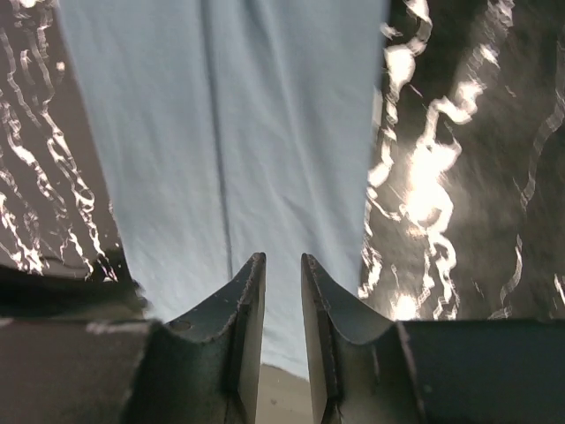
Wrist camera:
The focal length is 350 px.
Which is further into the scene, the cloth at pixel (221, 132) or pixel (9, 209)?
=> pixel (9, 209)
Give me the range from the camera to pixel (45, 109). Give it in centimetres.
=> 31.2 cm
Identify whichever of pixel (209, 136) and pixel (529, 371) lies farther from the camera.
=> pixel (209, 136)
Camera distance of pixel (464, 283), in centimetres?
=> 25.0 cm
